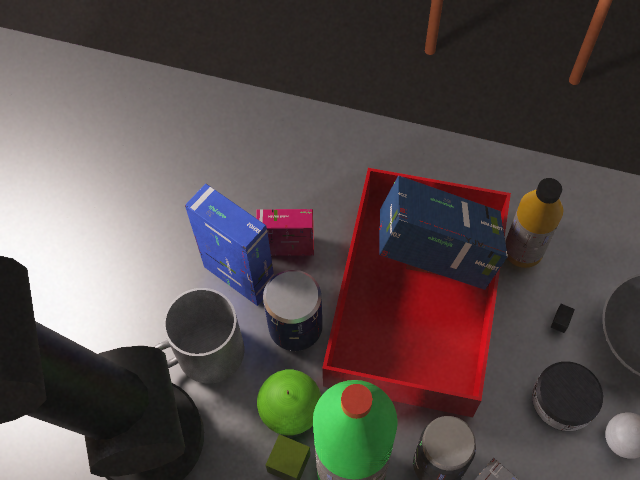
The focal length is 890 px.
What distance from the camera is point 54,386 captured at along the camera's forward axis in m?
0.825

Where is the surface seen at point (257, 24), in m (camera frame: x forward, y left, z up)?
(2.391, 0.168, 0.581)

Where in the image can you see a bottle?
(354, 432)

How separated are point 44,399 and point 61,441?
0.412 m

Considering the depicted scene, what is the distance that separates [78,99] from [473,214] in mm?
653

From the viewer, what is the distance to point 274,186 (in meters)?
1.318

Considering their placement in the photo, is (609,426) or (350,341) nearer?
(609,426)

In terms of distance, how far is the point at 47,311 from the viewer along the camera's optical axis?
1234mm

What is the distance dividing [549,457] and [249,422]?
388mm

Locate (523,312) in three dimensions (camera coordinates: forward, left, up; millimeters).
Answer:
(1222, -280, -100)

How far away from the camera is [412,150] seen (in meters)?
1.343

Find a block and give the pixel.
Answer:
[562, 318]

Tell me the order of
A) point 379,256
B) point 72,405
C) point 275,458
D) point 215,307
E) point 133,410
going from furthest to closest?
1. point 379,256
2. point 215,307
3. point 275,458
4. point 133,410
5. point 72,405

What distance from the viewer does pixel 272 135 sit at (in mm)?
1359

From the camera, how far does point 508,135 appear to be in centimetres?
221.9

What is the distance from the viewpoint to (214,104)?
1.386 metres

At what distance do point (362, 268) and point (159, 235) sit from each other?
298 mm

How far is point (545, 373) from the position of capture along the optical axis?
3.759 feet

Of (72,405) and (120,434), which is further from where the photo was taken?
(120,434)
